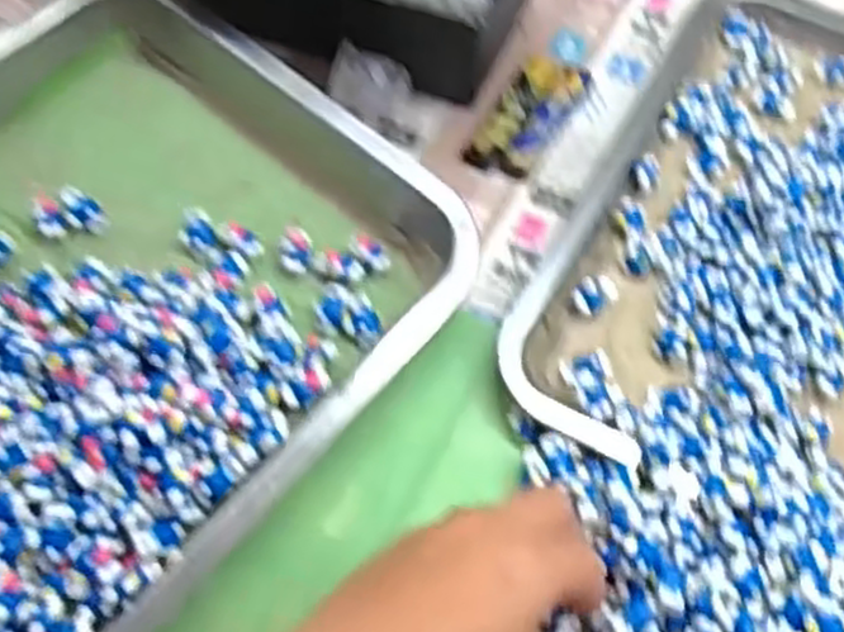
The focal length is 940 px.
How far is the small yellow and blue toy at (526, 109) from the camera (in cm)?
52.2
